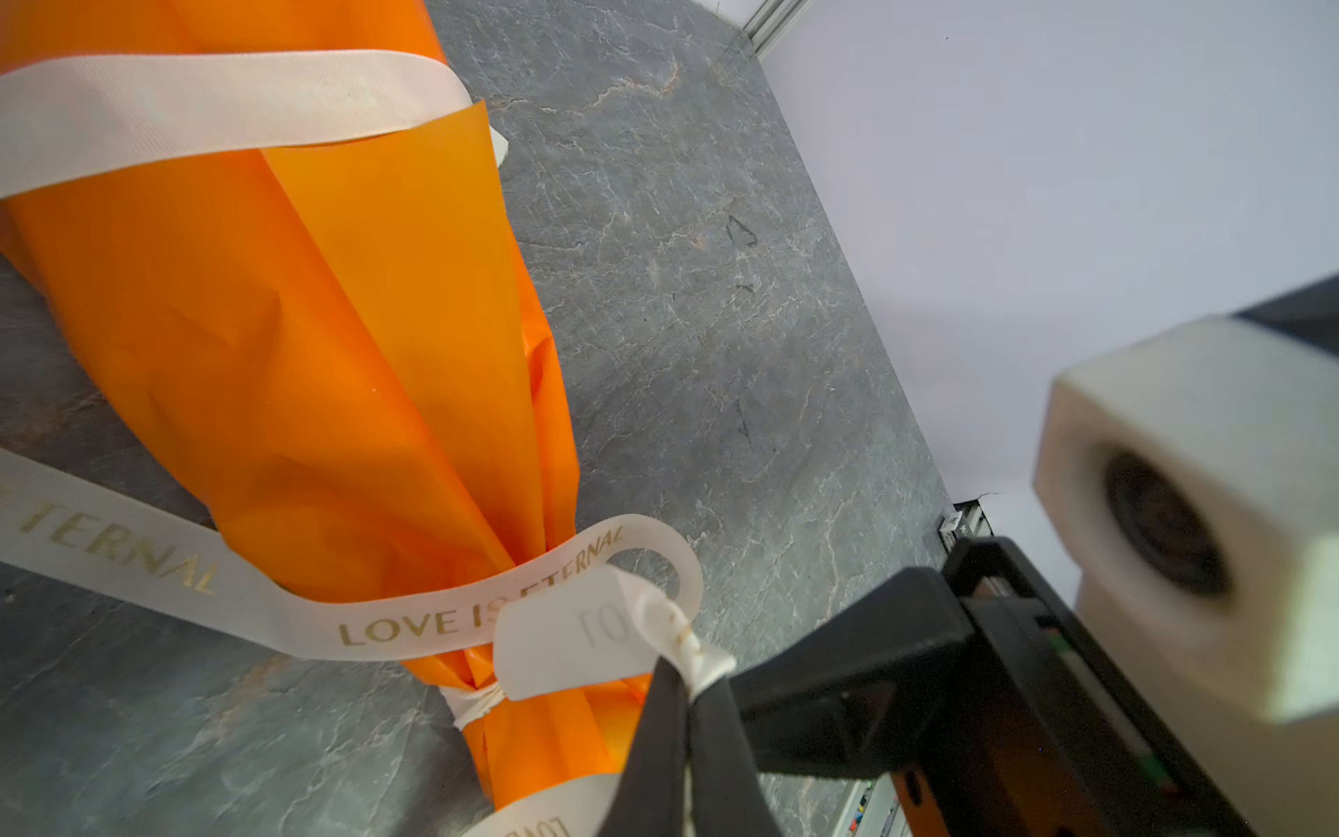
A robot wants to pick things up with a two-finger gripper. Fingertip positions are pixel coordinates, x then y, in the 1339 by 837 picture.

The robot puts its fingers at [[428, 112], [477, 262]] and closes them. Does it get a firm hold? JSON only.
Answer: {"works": false, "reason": "finger_hits_object"}

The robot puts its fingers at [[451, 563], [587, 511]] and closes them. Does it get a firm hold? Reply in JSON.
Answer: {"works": false, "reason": "misses"}

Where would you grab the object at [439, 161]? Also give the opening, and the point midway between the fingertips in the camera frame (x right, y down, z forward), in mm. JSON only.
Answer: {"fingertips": [[363, 252], [548, 248]], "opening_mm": 65, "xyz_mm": [-73, -53, 166]}

